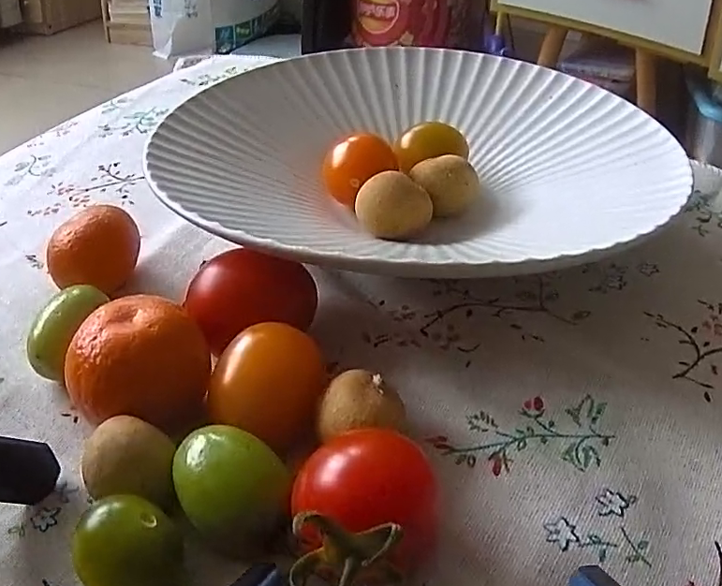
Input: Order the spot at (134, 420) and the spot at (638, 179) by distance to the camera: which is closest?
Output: spot at (134, 420)
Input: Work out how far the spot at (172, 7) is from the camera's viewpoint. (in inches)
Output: 57.6
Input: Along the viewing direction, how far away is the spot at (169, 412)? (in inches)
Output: 7.0
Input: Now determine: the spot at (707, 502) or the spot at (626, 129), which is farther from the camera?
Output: spot at (626, 129)
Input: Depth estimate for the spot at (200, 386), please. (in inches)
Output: 7.1
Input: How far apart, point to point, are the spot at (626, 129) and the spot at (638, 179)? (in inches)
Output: 1.7
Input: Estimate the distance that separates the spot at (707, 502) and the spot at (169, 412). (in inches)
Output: 5.8
